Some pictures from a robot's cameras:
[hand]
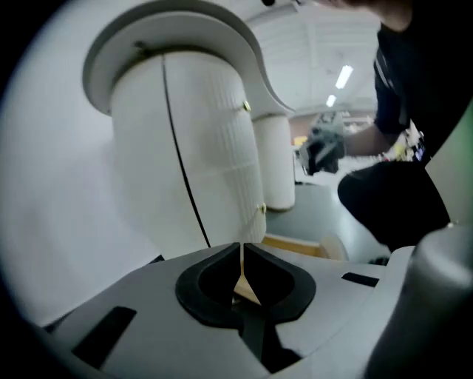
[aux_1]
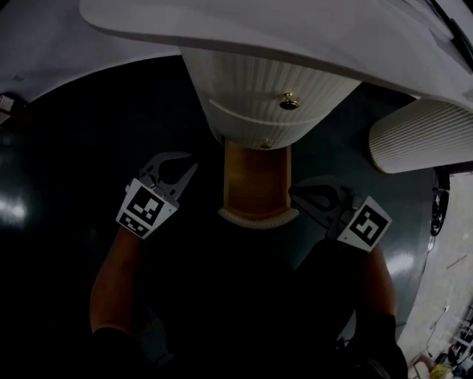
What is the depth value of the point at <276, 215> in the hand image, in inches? About 36.7 inches from the camera.
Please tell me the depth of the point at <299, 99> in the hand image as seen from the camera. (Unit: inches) Close to 152.1 inches.
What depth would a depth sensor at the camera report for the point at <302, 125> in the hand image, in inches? Close to 208.8 inches.
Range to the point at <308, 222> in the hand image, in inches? Close to 28.6 inches.
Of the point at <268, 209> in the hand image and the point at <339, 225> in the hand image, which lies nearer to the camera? That would be the point at <339, 225> in the hand image.
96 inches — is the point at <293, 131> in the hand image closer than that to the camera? No.
